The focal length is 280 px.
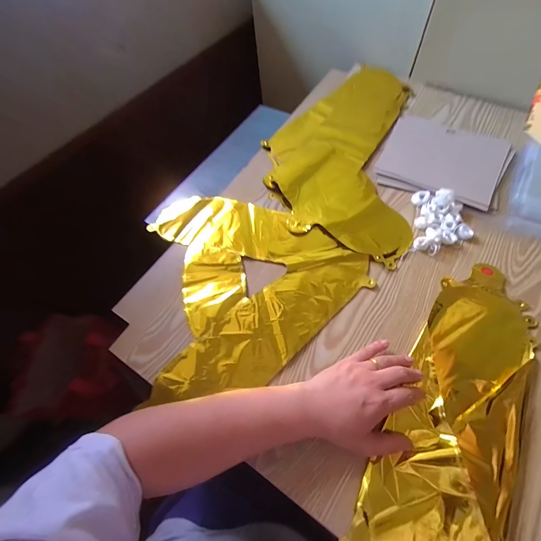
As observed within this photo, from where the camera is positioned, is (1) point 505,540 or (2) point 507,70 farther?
(2) point 507,70

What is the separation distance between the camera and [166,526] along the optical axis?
0.435m

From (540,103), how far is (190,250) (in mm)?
513

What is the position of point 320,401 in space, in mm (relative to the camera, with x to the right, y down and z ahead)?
(54, 141, 307)

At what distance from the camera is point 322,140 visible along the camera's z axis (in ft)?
1.812

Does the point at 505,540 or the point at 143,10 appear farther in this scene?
the point at 143,10

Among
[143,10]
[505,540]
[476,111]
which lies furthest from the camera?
[143,10]

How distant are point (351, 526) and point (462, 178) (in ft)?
1.766

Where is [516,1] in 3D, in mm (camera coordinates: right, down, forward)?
(427, -466, 494)

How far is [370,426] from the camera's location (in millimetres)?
300

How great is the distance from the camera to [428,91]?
632 millimetres

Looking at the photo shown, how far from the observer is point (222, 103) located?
43.76 inches

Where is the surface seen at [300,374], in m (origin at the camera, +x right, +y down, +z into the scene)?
(0.039, 0.134, 0.366)

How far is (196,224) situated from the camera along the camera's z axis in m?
0.497

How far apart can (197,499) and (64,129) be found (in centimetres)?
91.5

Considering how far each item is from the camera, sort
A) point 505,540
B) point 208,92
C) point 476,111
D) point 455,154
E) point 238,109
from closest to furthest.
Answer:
point 505,540 < point 455,154 < point 476,111 < point 208,92 < point 238,109

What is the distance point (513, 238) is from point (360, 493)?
423 mm

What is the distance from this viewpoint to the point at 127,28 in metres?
0.791

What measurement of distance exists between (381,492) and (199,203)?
489 mm

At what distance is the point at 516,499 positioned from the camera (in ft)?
0.951

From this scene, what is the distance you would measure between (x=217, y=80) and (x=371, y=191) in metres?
0.893

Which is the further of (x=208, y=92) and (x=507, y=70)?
(x=208, y=92)

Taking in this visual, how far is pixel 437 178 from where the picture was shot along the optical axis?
1.661 ft
